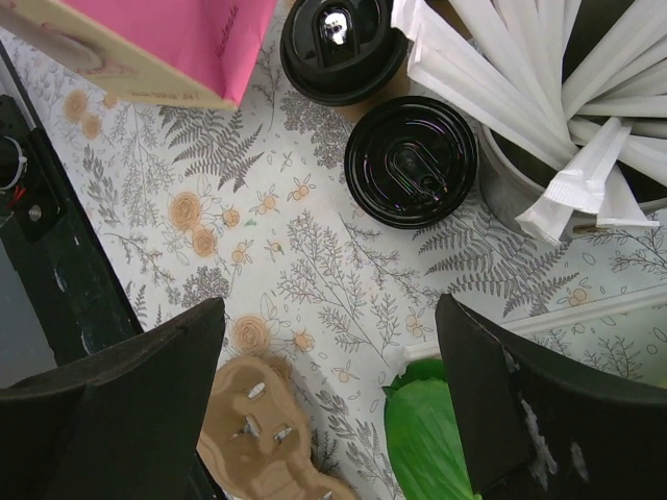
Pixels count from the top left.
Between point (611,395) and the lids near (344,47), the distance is 0.25 m.
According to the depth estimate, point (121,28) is 0.22 m from the camera.
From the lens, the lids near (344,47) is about 0.25 m away.
